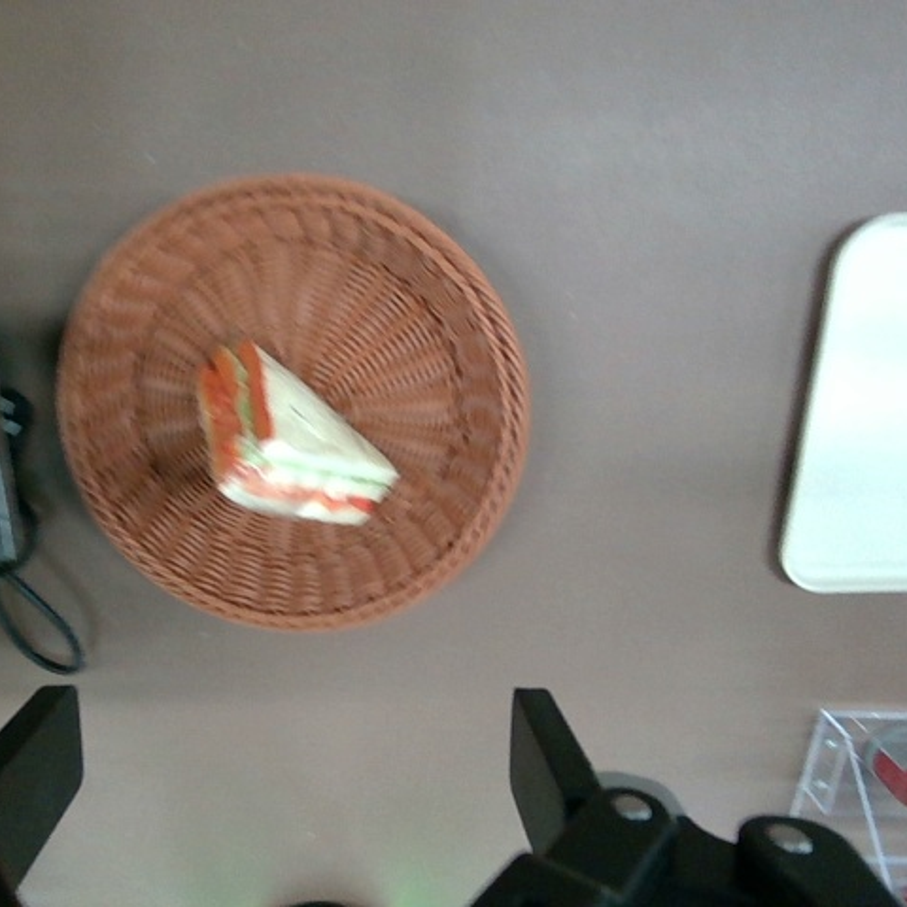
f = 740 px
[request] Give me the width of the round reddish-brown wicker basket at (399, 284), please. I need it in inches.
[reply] 11.6
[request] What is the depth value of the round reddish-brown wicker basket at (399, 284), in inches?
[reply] 18.7
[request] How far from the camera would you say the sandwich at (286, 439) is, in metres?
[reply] 0.399
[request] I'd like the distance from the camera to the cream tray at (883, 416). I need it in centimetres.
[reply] 50.9
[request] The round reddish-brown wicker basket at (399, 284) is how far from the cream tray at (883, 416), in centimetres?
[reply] 35.2
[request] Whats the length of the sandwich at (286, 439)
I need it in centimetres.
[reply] 14.1
